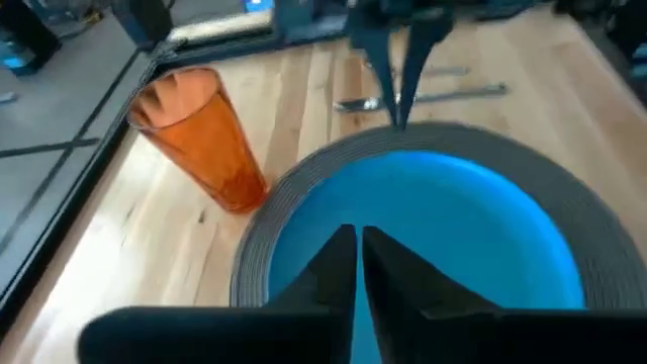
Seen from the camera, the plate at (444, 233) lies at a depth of 32.7 centimetres.
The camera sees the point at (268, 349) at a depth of 3.6 centimetres.
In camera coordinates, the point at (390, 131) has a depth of 42.7 centimetres.
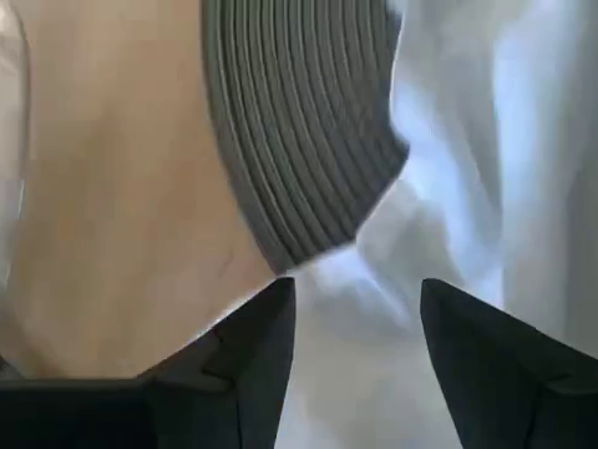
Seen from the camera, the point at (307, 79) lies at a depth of 16.8 centimetres.
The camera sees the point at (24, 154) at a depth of 18.0 centimetres.
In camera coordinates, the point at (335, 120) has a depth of 16.5 centimetres.
